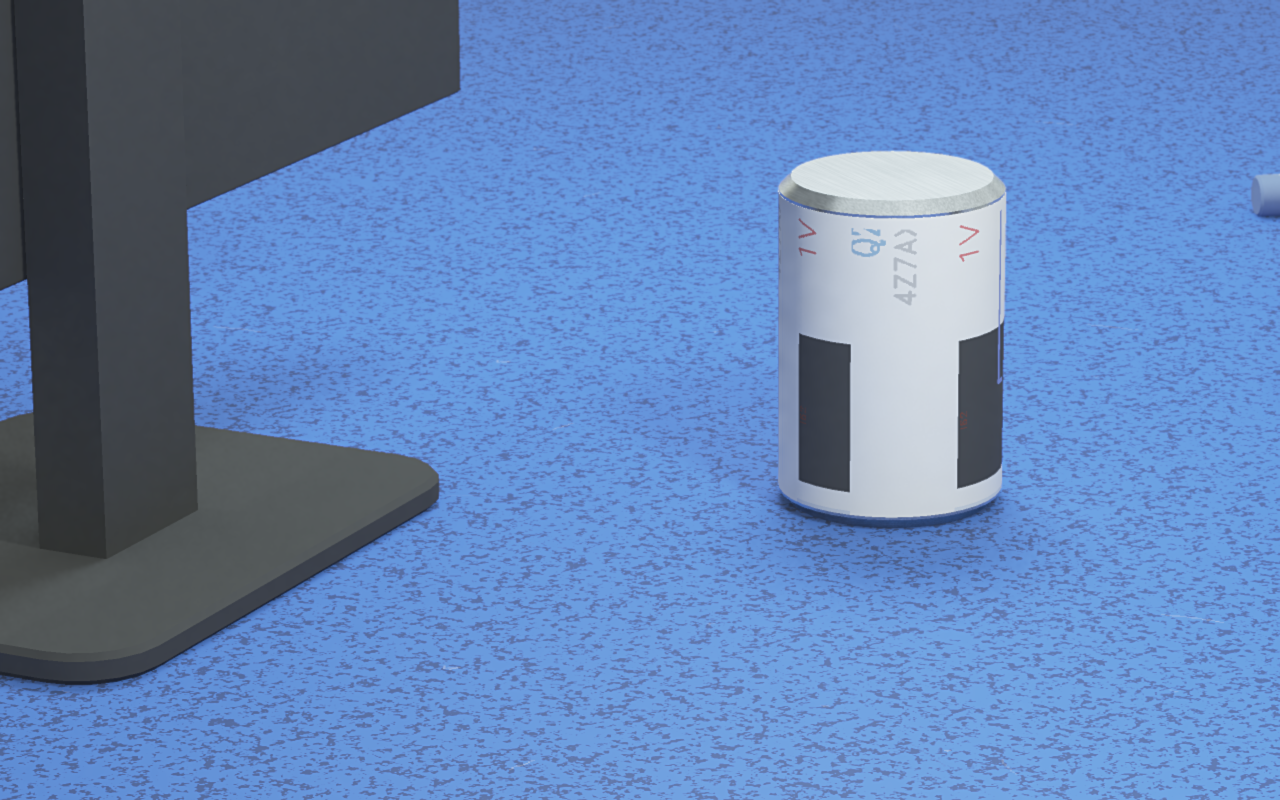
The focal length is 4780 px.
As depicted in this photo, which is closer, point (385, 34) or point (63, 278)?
point (63, 278)

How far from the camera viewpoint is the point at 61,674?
1.417 metres

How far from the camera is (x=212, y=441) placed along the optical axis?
1619 mm

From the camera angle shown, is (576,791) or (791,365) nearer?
(576,791)

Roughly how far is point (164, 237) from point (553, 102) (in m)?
0.649

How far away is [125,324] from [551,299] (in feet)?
1.168

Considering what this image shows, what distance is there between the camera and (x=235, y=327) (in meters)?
1.791

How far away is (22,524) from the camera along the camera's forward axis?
153.4cm

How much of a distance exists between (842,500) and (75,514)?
0.816 ft

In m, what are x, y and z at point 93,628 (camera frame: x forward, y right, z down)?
(1.437, -0.164, 0.069)

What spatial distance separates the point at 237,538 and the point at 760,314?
0.341 m

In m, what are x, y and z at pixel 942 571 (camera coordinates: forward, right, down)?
(1.513, 0.096, 0.054)

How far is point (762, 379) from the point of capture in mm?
1720

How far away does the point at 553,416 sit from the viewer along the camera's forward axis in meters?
1.678

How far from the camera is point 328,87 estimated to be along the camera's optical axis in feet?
5.395

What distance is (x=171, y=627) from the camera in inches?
56.60

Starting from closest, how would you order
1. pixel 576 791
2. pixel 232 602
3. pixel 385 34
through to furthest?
1. pixel 576 791
2. pixel 232 602
3. pixel 385 34

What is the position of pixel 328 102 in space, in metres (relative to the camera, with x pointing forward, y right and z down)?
(1.646, -0.107, -0.102)

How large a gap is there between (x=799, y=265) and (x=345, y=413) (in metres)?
0.215

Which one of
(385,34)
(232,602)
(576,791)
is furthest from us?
(385,34)

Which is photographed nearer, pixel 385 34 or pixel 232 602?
pixel 232 602

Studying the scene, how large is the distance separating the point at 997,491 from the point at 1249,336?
230 millimetres

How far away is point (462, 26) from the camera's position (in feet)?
7.535
